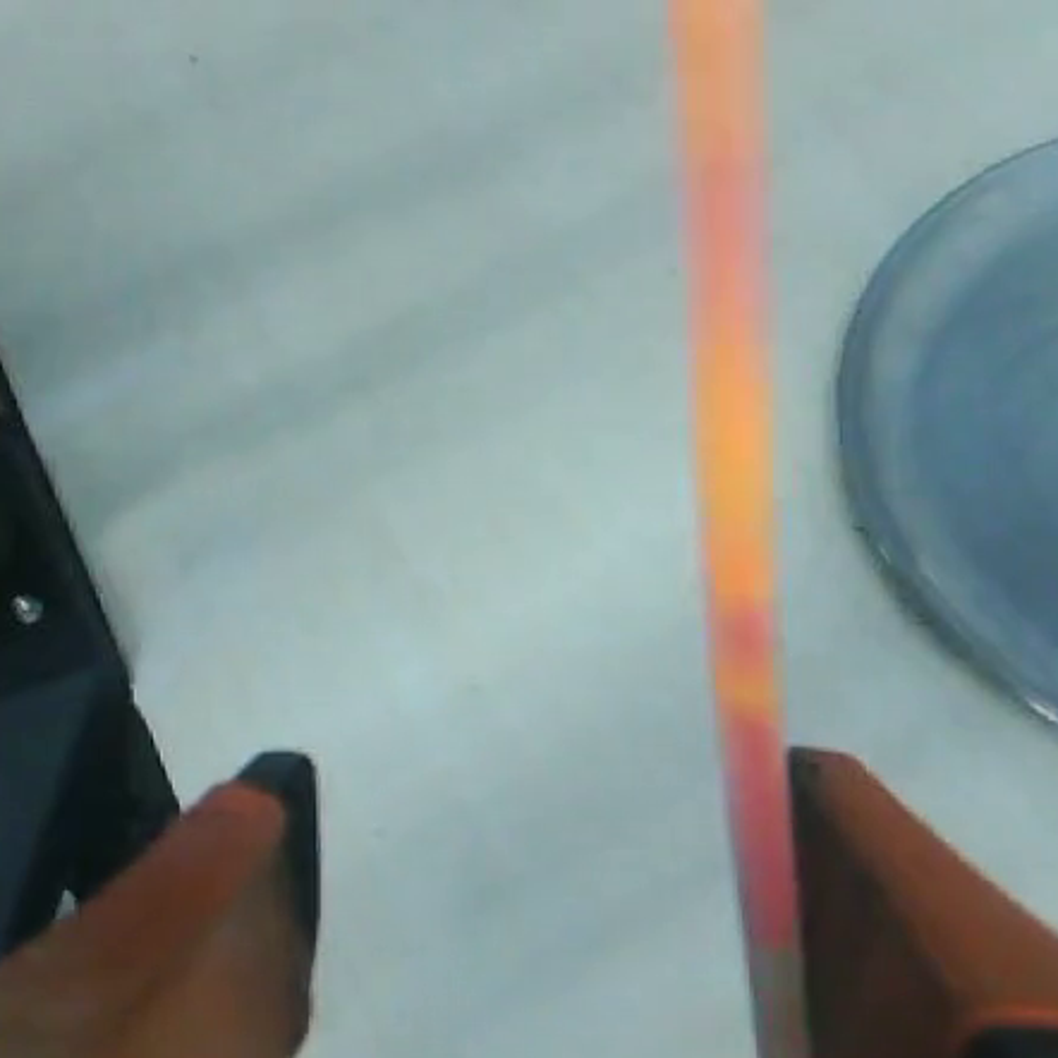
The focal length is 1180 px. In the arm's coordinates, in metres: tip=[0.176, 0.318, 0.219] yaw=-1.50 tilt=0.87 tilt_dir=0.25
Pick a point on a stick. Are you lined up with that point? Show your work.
Stick: at (728, 482)
Going straight down, the gripper lands at: (706, 1045)
Gap right in the image ≈ 0.016 m
Gap up in the image ≈ 0.182 m
Image right, in the arm's axes = (cos(yaw), sin(yaw)) = (cos(-1.50), sin(-1.50)) = (0.071, -0.997)
Image up, in the arm's axes = (-sin(yaw), cos(yaw)) = (0.997, 0.071)
Move = gap right × image right + gap up × image up = 0.016 × (0.071, -0.997) + 0.182 × (0.997, 0.071) = (0.183, -0.003) m
New position = tip + move = (0.176, 0.318) + (0.183, -0.003) = (0.359, 0.315) m
Distance to move = √(0.183² + (-0.003)²) = 0.183 m
Lined up (within 0.02 m)? 0.183 ≥ 0.02, so no
